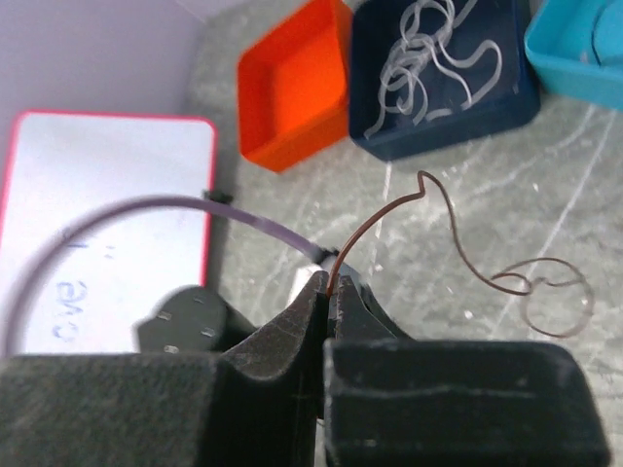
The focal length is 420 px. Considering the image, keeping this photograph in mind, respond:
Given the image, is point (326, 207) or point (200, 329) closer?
point (200, 329)

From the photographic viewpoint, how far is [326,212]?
1.728ft

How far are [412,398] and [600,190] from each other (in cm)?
37.9

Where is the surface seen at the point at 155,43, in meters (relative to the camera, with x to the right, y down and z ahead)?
(-0.294, -0.360, 0.822)

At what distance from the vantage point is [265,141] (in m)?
0.611

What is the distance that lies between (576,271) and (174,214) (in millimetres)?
524

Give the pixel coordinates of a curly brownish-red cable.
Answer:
(456, 233)

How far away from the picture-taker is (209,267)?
662 mm

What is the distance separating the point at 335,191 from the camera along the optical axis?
0.524m

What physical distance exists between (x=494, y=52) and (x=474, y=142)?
9.6cm

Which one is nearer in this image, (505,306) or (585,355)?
(585,355)

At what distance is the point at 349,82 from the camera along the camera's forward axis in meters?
0.467

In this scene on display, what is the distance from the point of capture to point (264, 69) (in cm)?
65.5

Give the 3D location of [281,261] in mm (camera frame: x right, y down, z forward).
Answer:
(-38, 36, 561)

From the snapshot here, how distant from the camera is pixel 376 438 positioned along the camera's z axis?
30mm

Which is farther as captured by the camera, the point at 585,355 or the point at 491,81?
the point at 491,81

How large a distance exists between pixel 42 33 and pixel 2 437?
83.7 cm

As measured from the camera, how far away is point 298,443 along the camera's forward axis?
62 mm
